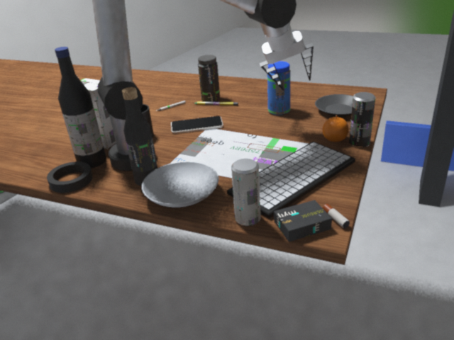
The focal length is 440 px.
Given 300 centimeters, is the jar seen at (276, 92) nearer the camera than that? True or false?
true
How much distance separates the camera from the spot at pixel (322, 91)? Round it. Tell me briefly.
Somewhere near 146 centimeters.
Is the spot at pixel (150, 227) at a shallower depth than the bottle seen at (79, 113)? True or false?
false
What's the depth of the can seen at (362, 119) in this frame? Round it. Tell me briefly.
Depth: 108 centimeters.
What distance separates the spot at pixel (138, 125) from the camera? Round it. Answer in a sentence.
It's 97 centimeters away.
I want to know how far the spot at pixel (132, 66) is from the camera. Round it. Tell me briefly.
About 430 centimeters from the camera.
